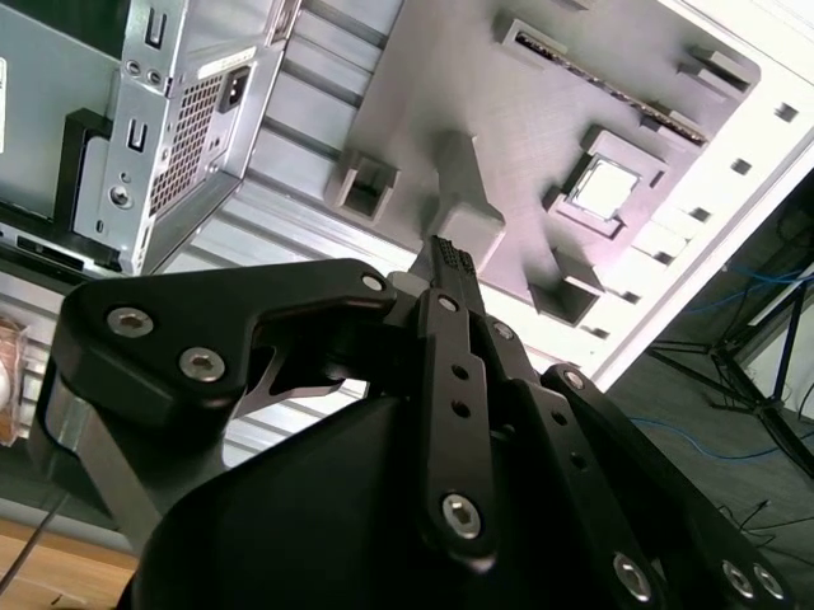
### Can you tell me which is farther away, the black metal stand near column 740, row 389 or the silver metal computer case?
the black metal stand

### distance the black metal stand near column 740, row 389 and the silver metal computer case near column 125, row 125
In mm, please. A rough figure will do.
1363 mm

